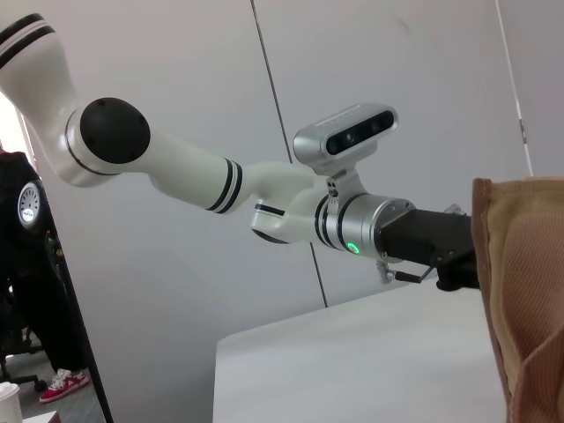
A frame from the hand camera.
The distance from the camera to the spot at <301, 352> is 71.4 centimeters.
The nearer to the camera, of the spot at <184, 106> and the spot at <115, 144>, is the spot at <115, 144>.
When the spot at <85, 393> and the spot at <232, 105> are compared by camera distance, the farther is the spot at <85, 393>.
